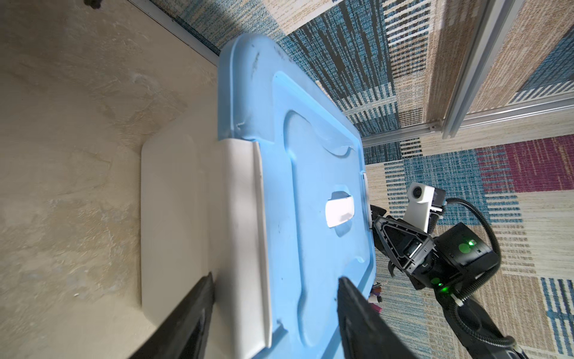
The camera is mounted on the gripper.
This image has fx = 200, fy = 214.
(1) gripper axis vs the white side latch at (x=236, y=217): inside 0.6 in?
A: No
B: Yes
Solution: A
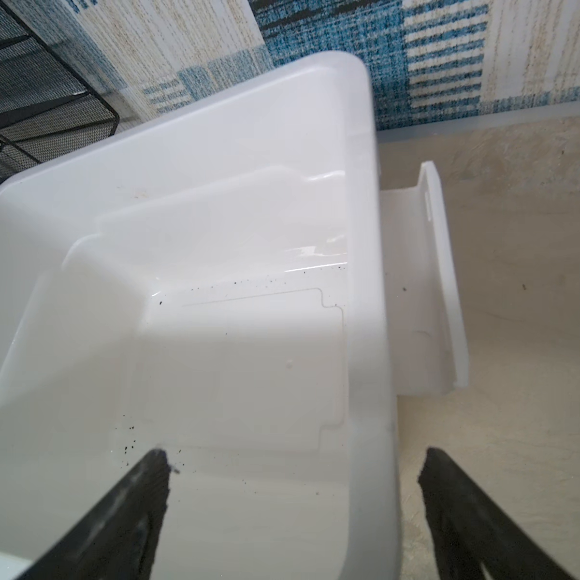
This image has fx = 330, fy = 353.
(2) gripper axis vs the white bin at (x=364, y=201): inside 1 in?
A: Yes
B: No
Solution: B
